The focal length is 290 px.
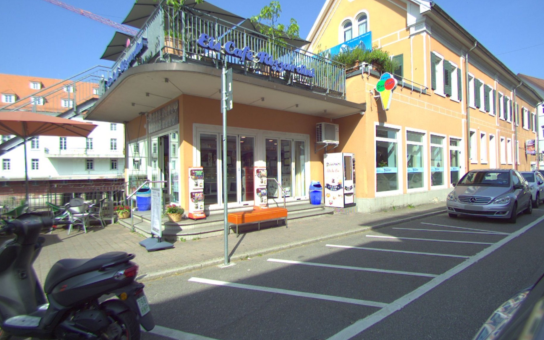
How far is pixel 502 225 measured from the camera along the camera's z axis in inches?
324

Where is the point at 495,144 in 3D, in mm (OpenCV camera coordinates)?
(15593, -1686, 20651)

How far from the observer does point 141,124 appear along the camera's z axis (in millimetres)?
10029

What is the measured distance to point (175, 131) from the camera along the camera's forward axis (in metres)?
7.93

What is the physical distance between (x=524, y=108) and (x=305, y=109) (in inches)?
1081

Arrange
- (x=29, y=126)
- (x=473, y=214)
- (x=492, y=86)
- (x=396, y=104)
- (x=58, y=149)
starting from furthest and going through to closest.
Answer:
(x=58, y=149), (x=492, y=86), (x=396, y=104), (x=473, y=214), (x=29, y=126)

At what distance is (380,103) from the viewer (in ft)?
35.2

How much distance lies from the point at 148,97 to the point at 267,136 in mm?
3566

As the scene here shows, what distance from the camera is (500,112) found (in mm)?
21159

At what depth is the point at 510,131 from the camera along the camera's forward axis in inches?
906

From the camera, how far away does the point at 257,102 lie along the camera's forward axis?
8696mm

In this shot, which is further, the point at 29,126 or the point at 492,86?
the point at 492,86

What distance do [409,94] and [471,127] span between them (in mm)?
7012

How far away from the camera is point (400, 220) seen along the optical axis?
29.1ft

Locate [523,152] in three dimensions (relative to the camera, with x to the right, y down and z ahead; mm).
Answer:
(21871, -1479, 25833)

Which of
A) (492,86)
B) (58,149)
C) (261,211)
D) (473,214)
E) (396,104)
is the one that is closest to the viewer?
(261,211)

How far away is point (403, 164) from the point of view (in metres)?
12.3

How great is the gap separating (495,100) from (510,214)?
52.5 ft

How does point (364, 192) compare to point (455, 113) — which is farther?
point (455, 113)

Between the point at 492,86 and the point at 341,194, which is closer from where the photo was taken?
the point at 341,194

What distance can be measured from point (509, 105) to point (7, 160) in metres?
68.8

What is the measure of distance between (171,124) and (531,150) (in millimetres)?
32300

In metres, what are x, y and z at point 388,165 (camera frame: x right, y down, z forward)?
(4.48, -0.17, 11.41)
